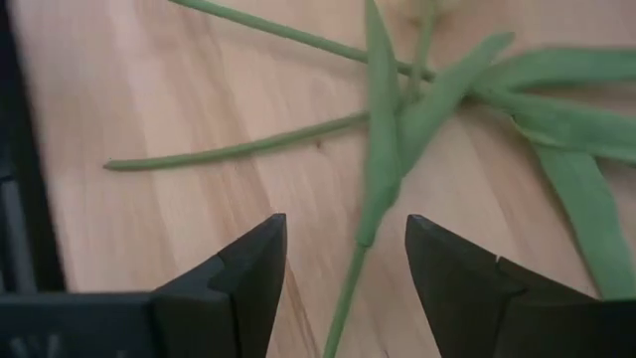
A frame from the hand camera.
[request] Would the green leaf at (570, 167) get closer to the centre if the camera's view shifted left?
[reply] no
[request] Which side of the green flower stem at (252, 21), right or left from the camera's view, can a gripper come in from sideways with no risk of bumping the green leaf at (570, 167)?
[reply] left
[request] Suppose the picture is drawn on a screen starting at its bottom row. Which shows up first, the green flower stem at (252, 21) or the green leaf at (570, 167)?
[reply] the green leaf
[request] After mirroring the image top-to-bottom, on which side of the gripper, left or right, would the green flower stem at (252, 21) sit?
[reply] left
